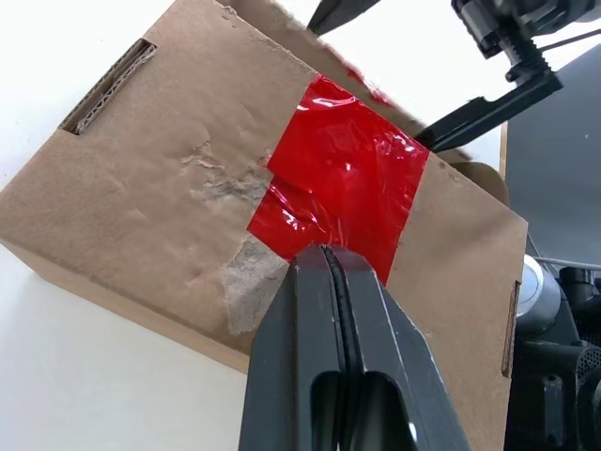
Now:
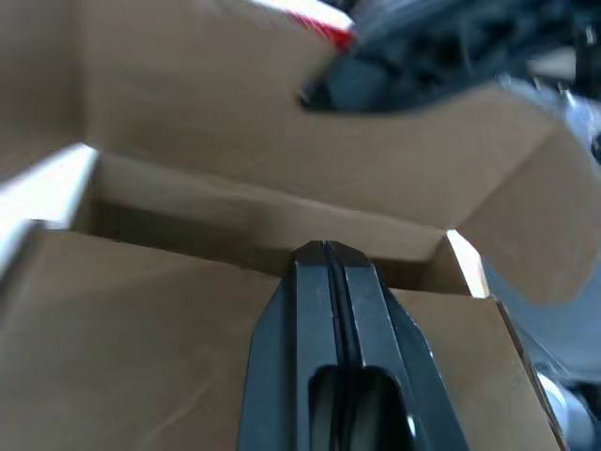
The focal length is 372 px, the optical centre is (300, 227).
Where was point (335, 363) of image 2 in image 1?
on the gripper
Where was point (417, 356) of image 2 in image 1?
on the gripper
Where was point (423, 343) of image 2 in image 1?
on the gripper
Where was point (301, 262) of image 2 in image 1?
on the gripper
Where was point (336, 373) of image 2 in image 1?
on the gripper
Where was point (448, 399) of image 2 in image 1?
on the gripper
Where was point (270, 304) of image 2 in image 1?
on the gripper
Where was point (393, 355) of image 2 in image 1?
on the gripper
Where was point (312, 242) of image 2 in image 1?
on the gripper
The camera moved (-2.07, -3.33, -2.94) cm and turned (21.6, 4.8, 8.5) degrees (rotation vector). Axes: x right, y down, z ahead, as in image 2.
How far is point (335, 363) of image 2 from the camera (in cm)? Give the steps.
In image 1: it moves with the camera, so can't triangulate
Estimated depth ≈ 5.7 cm
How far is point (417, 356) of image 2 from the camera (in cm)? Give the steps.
In image 1: it moves with the camera, so can't triangulate
Estimated depth ≈ 6.0 cm
